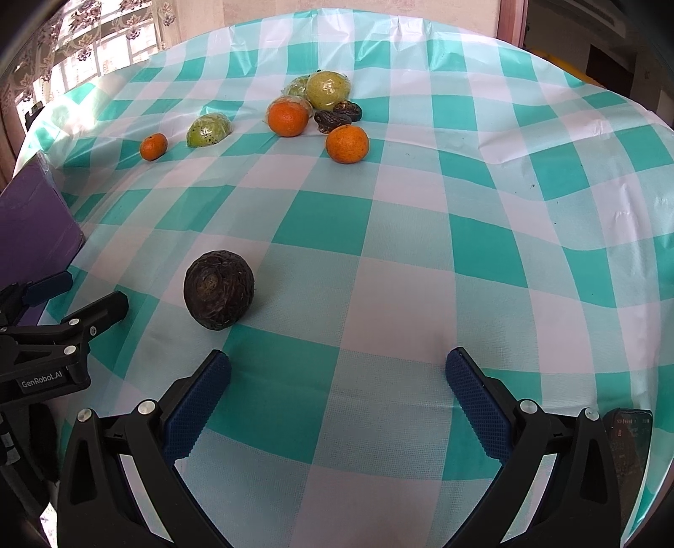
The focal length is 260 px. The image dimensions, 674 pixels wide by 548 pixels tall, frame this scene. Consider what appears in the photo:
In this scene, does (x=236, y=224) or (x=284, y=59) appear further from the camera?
(x=284, y=59)

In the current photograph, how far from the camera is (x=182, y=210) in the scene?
0.596 ft

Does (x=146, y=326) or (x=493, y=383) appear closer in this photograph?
(x=493, y=383)

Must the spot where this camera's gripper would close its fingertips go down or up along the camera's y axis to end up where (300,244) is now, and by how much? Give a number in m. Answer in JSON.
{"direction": "up", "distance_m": 0.058}

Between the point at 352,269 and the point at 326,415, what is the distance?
0.257 ft

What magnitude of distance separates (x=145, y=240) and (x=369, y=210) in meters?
0.177

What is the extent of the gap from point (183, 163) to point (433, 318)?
11.58 inches

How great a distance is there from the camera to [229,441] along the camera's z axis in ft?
0.299

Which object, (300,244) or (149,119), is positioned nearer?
(300,244)

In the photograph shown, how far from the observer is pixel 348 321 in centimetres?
12.7

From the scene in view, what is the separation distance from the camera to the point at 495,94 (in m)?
0.229

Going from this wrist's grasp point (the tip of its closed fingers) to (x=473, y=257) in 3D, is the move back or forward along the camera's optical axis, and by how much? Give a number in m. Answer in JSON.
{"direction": "forward", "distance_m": 0.021}

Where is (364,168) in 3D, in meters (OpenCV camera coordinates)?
(0.021, -0.095, 0.207)

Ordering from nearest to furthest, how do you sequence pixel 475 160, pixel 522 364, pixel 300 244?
pixel 522 364, pixel 300 244, pixel 475 160

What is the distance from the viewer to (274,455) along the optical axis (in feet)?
0.292

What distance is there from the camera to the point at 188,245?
0.158m

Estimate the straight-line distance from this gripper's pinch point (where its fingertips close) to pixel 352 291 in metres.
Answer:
0.032

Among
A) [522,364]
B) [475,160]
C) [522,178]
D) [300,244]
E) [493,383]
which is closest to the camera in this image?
[493,383]

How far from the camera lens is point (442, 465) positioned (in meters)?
0.084

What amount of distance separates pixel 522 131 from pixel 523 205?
10.8cm

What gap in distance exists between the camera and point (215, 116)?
248mm

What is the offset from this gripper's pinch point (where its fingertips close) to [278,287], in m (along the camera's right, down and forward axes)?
(-0.034, -0.032, 0.009)

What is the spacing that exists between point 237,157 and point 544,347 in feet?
0.986

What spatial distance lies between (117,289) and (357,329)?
0.558 feet

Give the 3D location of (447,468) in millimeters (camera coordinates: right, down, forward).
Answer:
(47, 82, 83)

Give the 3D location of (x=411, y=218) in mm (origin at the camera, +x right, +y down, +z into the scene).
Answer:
(50, -42, 170)

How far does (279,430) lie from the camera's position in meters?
0.096
